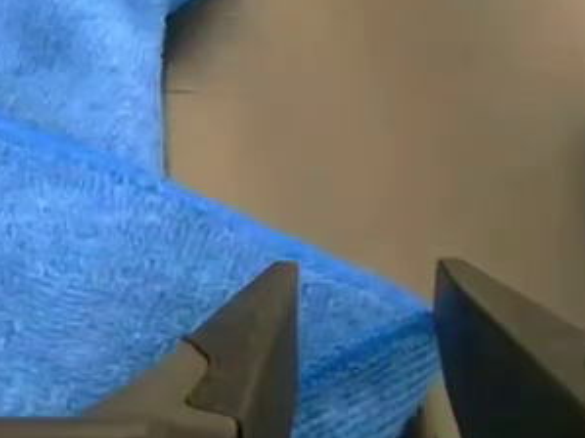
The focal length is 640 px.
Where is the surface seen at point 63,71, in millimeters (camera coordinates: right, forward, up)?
(-48, 131, 31)

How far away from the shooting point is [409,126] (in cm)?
14.3

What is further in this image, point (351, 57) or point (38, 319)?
point (351, 57)

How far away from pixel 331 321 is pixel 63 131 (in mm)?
65

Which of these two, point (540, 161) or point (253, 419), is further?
point (540, 161)

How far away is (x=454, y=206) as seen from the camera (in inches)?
5.33

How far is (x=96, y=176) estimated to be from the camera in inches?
4.83

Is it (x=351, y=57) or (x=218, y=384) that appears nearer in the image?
(x=218, y=384)

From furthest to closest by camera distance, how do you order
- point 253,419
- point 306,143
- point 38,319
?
point 306,143 > point 38,319 > point 253,419

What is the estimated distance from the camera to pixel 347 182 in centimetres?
13.5

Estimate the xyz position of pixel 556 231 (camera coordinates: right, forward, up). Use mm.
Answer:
(57, 135, -3)

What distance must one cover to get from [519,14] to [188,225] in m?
0.105

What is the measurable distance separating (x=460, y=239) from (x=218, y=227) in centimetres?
5.0

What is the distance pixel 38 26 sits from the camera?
133 mm

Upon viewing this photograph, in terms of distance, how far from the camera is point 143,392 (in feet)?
0.209

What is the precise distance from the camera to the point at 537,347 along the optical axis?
0.238 feet

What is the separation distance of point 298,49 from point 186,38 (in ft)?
0.087

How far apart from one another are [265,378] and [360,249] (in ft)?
0.202

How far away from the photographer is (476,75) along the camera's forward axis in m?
0.152

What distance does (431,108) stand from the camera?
14.6cm

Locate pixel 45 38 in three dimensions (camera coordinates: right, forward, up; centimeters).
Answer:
(-5.2, 13.2, 3.8)

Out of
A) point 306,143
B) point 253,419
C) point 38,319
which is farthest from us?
point 306,143

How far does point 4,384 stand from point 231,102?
72 mm
